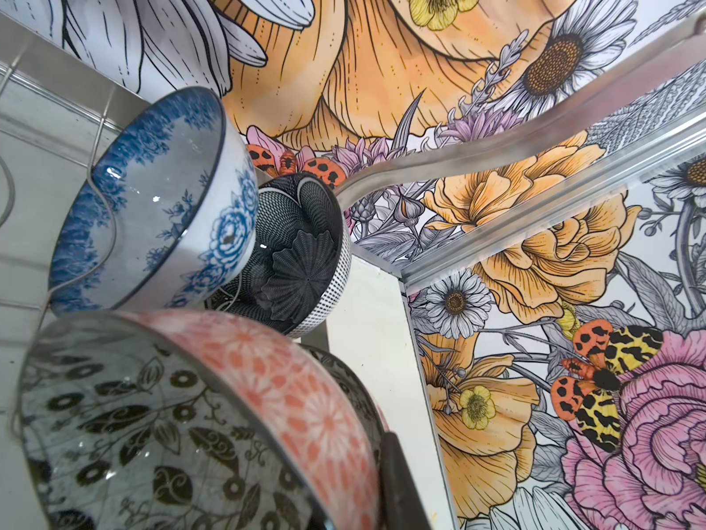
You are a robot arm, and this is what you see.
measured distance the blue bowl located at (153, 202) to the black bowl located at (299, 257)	100 millimetres
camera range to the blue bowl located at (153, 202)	195 millimetres
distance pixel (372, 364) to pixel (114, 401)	291 millimetres
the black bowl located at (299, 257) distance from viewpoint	243 millimetres
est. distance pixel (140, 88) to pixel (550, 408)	577 millimetres
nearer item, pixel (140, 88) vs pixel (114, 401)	Pixel (114, 401)
